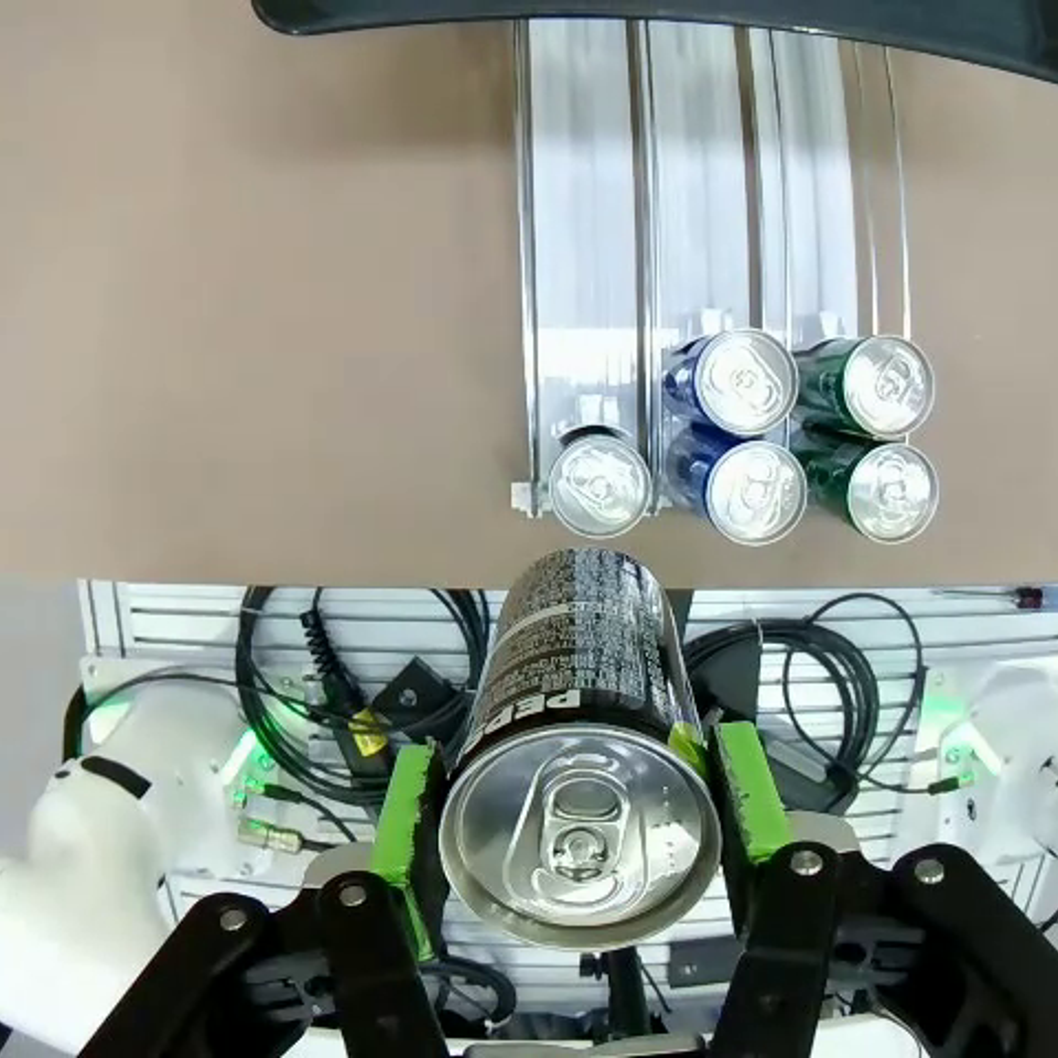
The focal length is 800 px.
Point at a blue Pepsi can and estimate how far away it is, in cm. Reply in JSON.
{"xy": [743, 486], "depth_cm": 37.7}
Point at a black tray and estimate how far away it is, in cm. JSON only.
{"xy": [1037, 38], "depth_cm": 25.1}
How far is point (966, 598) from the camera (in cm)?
67.3
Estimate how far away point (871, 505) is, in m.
0.377
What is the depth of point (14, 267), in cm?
50.5
